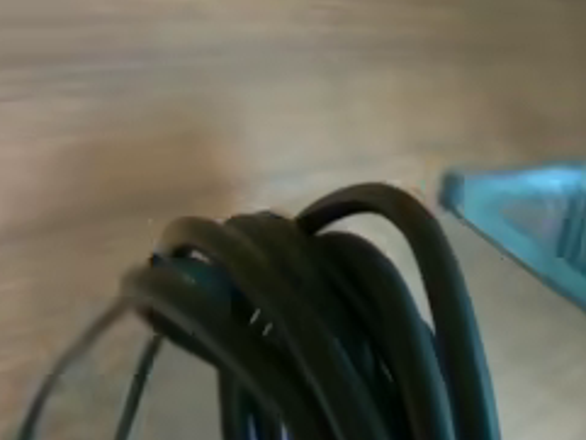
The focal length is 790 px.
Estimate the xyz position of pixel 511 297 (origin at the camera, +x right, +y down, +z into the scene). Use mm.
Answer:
(135, 48, 473)

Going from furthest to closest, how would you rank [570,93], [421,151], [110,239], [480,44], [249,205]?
[570,93]
[480,44]
[421,151]
[249,205]
[110,239]

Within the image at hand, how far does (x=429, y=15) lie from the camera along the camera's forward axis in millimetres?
473

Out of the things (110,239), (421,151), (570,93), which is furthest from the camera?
(570,93)

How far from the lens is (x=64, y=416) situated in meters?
0.300

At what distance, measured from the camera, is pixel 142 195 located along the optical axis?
337 mm

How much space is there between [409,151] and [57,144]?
0.193m

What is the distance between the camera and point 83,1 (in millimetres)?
340

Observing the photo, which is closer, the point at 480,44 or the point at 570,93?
the point at 480,44

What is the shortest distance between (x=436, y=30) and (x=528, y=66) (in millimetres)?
95

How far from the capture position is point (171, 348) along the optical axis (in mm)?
330

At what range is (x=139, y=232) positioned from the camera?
1.091 ft

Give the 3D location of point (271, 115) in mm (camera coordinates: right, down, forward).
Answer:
(-8, -49, 385)

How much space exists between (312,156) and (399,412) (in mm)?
303

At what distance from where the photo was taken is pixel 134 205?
1.097 ft

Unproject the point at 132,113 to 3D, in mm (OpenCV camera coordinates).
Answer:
(-62, -43, 342)

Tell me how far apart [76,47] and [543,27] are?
0.349 metres

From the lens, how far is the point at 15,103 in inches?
12.38

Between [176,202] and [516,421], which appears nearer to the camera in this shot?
[176,202]

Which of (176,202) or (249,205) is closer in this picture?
(176,202)

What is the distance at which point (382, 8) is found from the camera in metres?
0.449

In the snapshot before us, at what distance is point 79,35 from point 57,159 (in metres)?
0.052

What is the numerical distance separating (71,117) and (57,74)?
1.7 centimetres
